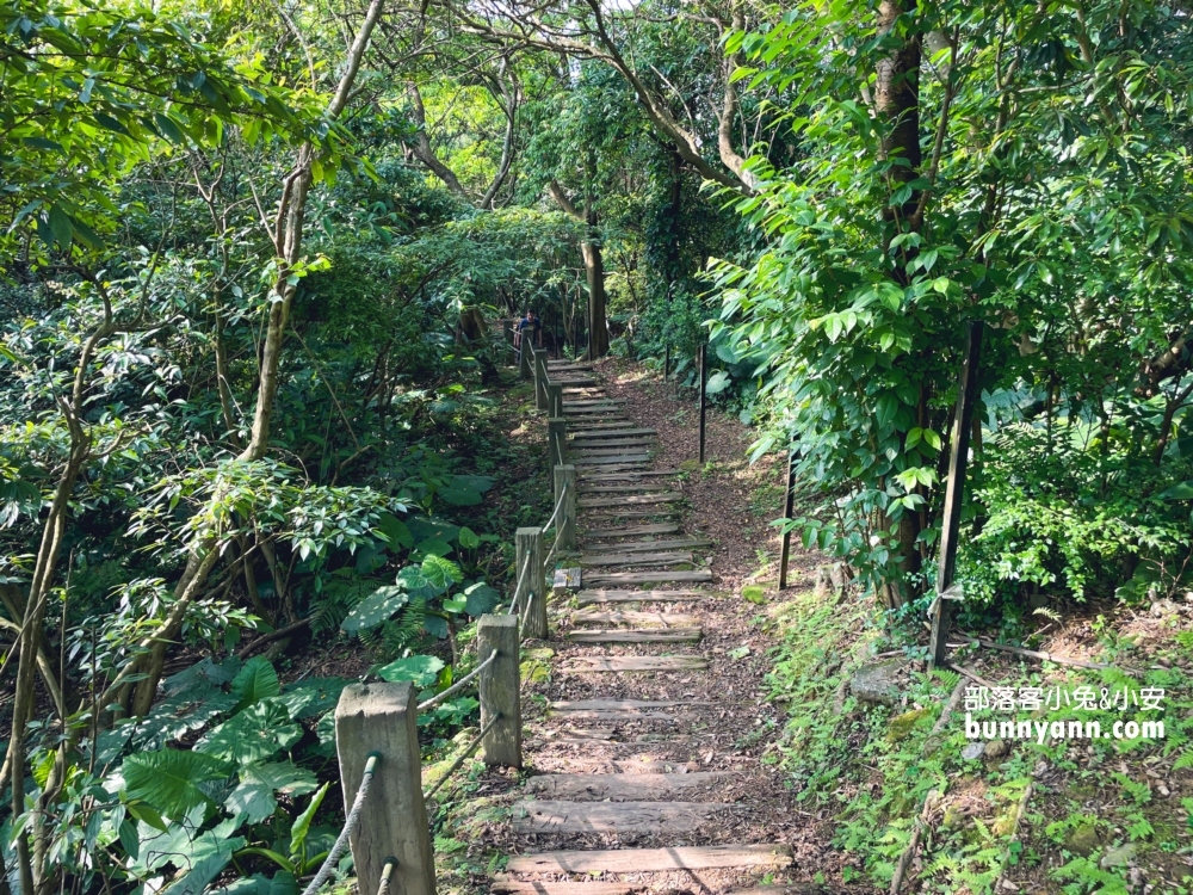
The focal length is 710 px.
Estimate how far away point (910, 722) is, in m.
3.66
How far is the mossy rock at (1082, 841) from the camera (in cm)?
261.1
